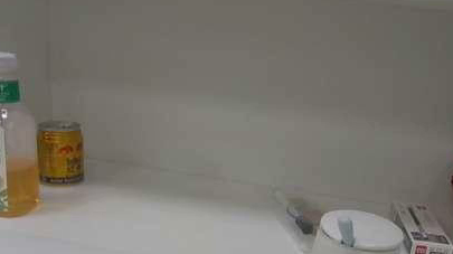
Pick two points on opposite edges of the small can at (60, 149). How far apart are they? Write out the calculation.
True size ≈ 9.5 cm
Edge pixels: (60, 121), (60, 184)
Size in pixels = 184 - 121 = 63 px
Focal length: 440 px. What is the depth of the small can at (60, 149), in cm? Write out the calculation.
Distance from the camera = focal length × true size / size in pixels = 440 × 9.5 / 63 = 66.3 cm
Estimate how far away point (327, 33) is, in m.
0.70
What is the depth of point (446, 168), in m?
0.75
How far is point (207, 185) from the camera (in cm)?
75.7
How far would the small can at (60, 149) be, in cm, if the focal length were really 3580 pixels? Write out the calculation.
Distance from the camera = focal length × true size / size in pixels = 3580 × 9.5 / 63 = 539.8 cm
